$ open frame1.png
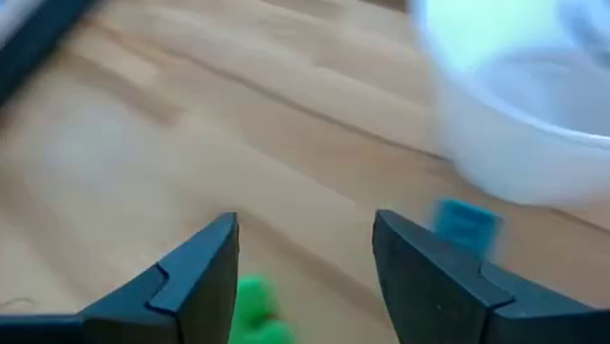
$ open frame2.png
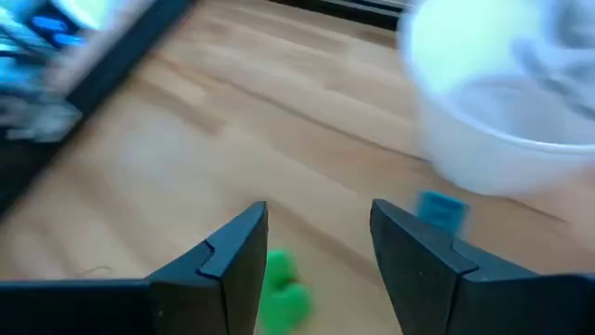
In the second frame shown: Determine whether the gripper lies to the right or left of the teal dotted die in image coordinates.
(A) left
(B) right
(A) left
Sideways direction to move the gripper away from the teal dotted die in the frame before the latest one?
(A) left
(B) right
(A) left
